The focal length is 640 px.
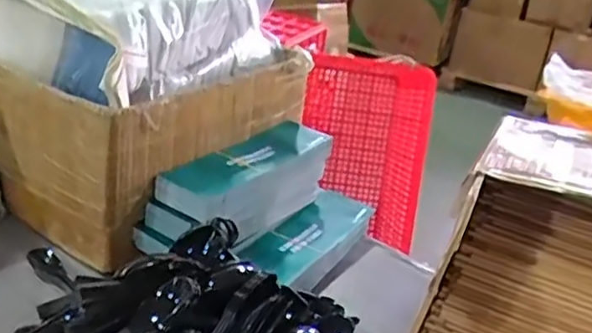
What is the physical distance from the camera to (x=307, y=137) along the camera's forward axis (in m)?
0.923

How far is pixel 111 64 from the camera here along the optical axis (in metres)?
0.668

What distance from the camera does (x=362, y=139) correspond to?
6.506 feet

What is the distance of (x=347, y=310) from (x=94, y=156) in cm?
34.1

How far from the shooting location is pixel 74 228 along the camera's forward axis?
76.9 cm

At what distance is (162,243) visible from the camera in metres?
0.748

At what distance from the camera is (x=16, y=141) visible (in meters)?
0.767

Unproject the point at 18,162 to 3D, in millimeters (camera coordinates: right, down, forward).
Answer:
(-348, -5, 777)

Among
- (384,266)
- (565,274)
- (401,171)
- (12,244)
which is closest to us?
(565,274)

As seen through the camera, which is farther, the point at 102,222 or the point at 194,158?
the point at 194,158

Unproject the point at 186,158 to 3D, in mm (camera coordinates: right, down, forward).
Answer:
(-140, -10, 805)

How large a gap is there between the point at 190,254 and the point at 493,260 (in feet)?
1.011

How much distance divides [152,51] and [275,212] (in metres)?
0.276

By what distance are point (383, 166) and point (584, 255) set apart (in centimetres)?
128.3

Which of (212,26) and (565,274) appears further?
(212,26)

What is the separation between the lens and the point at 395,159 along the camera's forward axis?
74.83 inches

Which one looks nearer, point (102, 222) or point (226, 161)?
point (102, 222)

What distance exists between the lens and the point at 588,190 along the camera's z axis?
2.076ft

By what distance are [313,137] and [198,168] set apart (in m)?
0.200

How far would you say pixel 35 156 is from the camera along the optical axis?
2.472 ft

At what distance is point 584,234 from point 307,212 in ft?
1.185

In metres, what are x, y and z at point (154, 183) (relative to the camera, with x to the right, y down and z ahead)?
(-0.171, 0.021, 0.760)

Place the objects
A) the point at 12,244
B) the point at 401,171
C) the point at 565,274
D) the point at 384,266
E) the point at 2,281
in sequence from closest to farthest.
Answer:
the point at 565,274 < the point at 2,281 < the point at 12,244 < the point at 384,266 < the point at 401,171
